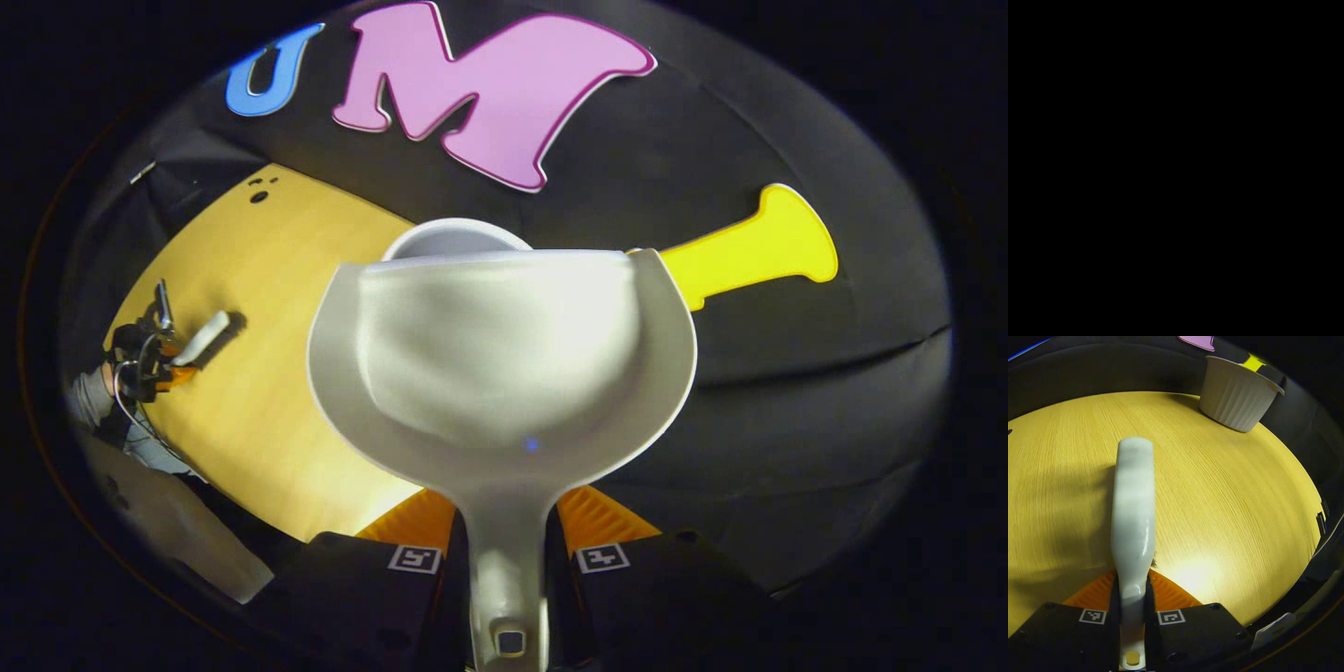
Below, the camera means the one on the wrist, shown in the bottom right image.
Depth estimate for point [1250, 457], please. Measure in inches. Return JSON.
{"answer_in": 10.5}
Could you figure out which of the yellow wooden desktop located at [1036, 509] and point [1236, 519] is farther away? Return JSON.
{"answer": "point [1236, 519]"}
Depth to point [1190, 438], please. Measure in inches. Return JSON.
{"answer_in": 9.4}
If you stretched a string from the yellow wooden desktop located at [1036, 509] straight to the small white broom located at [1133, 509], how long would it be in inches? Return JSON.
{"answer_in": 5.2}
